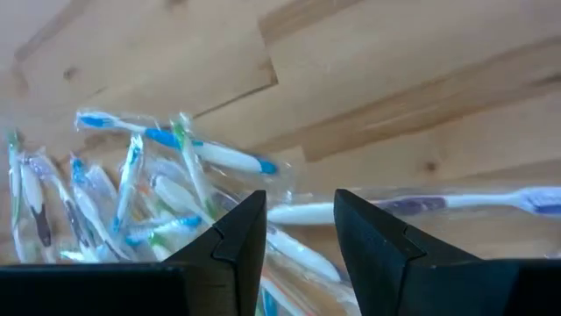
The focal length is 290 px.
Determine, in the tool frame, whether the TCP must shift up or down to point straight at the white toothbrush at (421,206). Down
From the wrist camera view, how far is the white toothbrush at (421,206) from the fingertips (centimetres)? Approximately 10.1 cm
